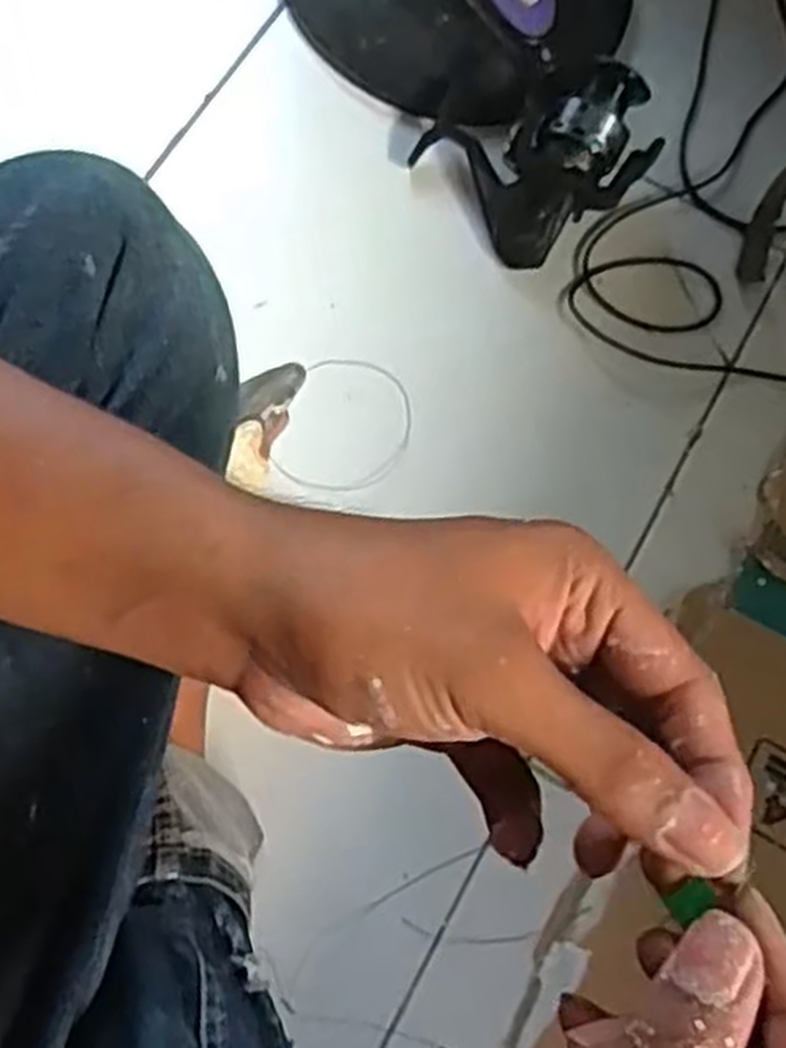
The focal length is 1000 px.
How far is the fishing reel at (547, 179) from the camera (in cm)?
65.5
